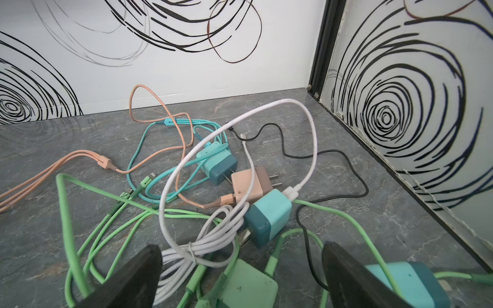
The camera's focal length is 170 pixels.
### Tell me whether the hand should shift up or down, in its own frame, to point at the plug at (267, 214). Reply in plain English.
Go down.

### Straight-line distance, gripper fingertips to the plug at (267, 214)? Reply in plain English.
Something like 7.5 cm.

